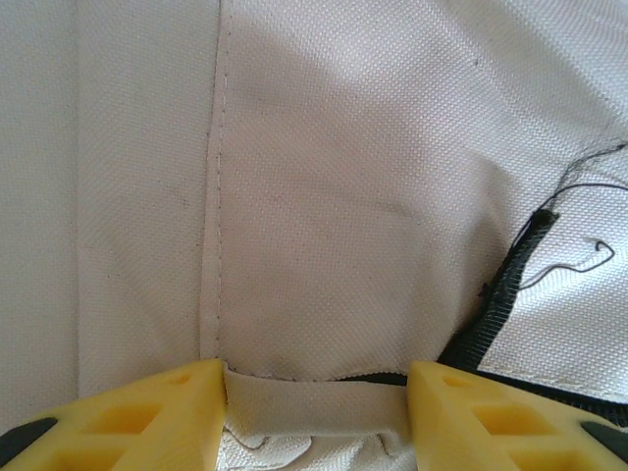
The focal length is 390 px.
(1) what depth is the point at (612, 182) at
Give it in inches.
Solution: 4.0 inches
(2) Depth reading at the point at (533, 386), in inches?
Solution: 3.8 inches
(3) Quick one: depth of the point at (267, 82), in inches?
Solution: 4.0 inches
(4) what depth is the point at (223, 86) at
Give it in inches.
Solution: 4.0 inches
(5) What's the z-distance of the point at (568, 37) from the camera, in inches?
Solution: 4.0 inches
